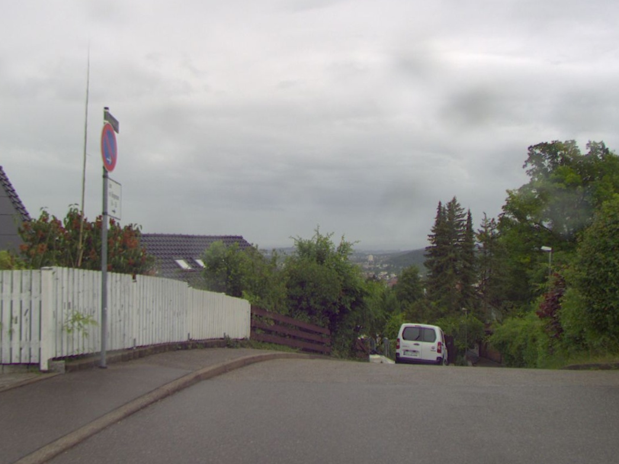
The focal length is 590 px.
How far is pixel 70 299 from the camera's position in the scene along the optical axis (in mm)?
6534

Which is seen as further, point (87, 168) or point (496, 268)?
point (496, 268)

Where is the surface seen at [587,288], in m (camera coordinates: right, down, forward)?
(5.10, 1.02, 11.65)

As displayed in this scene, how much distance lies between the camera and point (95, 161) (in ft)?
22.6

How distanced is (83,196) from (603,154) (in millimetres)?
80820

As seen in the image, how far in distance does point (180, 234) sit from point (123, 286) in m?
21.3

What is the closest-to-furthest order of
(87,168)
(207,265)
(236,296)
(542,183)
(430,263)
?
(87,168), (236,296), (207,265), (430,263), (542,183)

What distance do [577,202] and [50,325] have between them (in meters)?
88.0

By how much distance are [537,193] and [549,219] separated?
3.50 m

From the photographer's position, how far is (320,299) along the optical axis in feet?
63.1

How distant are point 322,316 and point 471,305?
5136cm

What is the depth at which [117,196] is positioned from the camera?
7.62 metres

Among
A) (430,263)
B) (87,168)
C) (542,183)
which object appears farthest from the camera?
(542,183)

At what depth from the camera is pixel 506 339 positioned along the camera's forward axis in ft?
171

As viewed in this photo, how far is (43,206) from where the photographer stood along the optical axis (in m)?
9.57

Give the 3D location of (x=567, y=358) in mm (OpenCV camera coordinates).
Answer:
(5810, 2770, 14220)

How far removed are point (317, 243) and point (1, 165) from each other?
11199mm

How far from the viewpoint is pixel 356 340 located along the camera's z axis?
2587 cm

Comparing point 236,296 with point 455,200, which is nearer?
point 236,296

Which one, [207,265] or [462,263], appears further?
[462,263]

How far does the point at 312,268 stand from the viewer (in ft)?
63.8

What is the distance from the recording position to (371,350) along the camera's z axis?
26.9 meters

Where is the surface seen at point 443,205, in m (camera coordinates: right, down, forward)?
(15.58, -3.08, 72.10)
